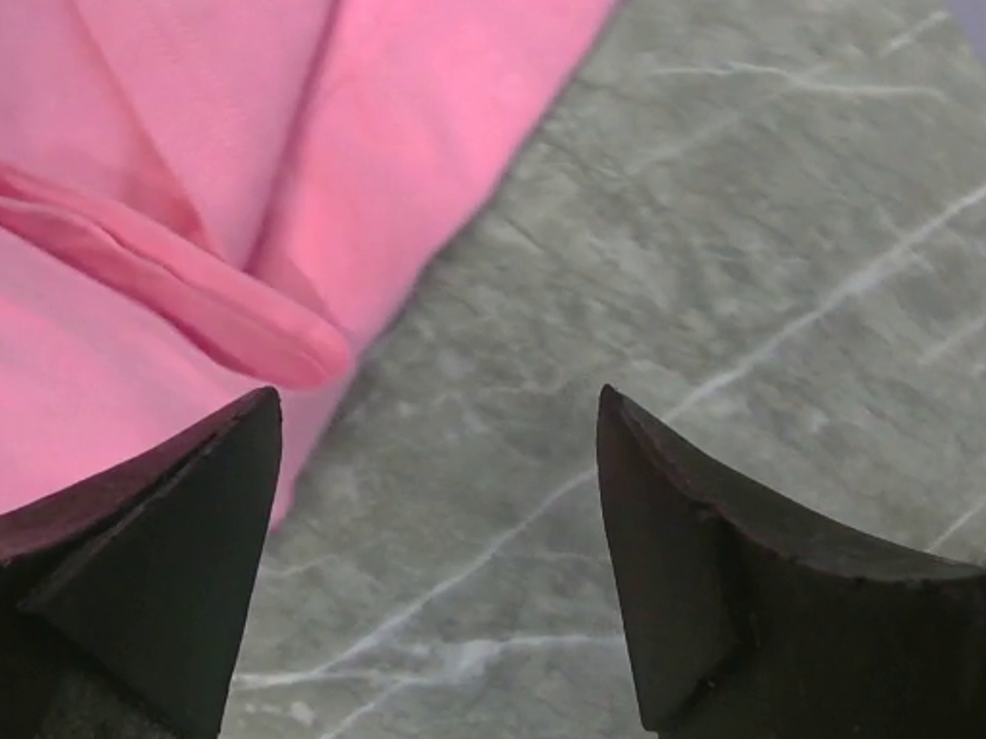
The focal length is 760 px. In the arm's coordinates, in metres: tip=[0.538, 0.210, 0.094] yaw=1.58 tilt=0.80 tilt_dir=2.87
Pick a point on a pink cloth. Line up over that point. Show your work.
Pink cloth: pixel (171, 112)
Going straight down, the gripper lands at: (377, 349)
Offset right in the image ≈ -0.053 m
Offset up in the image ≈ 0.064 m
Image right, in the arm's axes = (cos(yaw), sin(yaw)) = (cos(1.58), sin(1.58)) = (-0.009, 1.000)
Image up, in the arm's axes = (-sin(yaw), cos(yaw)) = (-1.000, -0.009)
Move = offset right × image right + offset up × image up = -0.053 × (-0.009, 1.000) + 0.064 × (-1.000, -0.009) = (-0.064, -0.054) m
New position = tip + move = (0.538, 0.210) + (-0.064, -0.054) = (0.474, 0.156) m
Length of the move = √((-0.064)² + (-0.054)²) = 0.084 m
Lined up before the move (within 0.02 m)? 0.084 ≥ 0.02, so no
